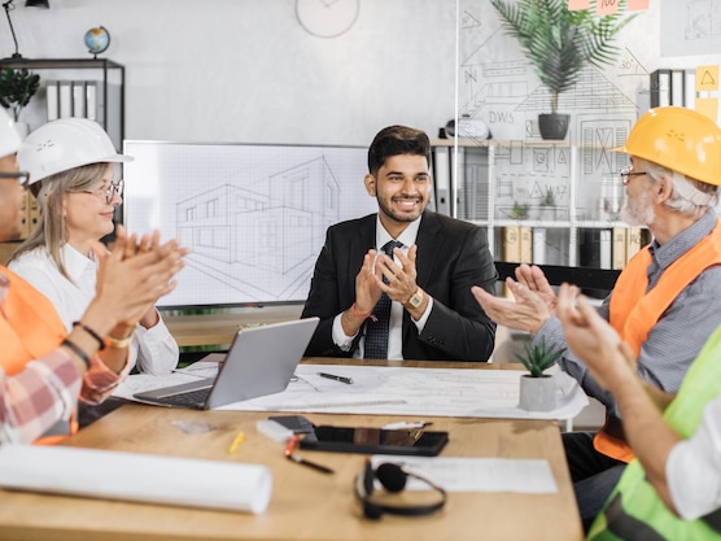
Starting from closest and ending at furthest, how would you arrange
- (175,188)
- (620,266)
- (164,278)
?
(164,278)
(620,266)
(175,188)

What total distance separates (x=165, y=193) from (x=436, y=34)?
5.81ft

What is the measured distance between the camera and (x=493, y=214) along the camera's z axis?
158 inches

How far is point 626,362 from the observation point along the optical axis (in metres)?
1.34

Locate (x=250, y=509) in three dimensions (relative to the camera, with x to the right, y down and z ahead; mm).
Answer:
(-154, 335, 1241)

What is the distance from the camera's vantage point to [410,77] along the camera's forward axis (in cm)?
492

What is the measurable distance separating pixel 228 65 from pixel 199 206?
3.54ft

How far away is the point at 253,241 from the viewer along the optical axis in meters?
4.40

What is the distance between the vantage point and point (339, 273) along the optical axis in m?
3.00

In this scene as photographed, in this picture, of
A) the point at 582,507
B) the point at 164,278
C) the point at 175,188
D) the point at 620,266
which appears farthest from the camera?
the point at 175,188

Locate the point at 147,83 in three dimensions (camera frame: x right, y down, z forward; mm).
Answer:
(-1207, -1057, 5012)

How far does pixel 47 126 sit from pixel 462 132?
6.72 ft

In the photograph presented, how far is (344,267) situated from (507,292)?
202cm

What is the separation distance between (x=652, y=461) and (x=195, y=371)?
4.61 ft

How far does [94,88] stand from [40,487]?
3845 millimetres

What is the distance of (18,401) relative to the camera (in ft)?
4.78

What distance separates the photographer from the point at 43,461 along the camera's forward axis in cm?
133

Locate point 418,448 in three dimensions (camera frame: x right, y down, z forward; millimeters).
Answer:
(102, 313, 1552)

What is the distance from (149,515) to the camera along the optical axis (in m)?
1.25

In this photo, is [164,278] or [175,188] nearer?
[164,278]

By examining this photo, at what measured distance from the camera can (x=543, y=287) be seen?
249 cm

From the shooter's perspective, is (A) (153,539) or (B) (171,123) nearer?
(A) (153,539)

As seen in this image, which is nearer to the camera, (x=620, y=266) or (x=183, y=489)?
(x=183, y=489)
